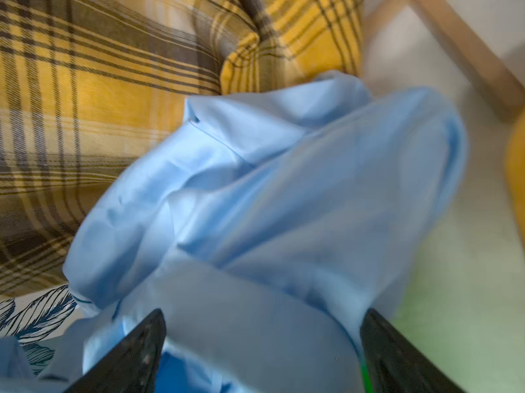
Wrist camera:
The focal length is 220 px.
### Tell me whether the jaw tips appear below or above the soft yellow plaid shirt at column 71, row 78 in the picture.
In the picture, the jaw tips are below the soft yellow plaid shirt at column 71, row 78.

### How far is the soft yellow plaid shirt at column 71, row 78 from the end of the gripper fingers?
Around 20.5 cm to the soft yellow plaid shirt at column 71, row 78.

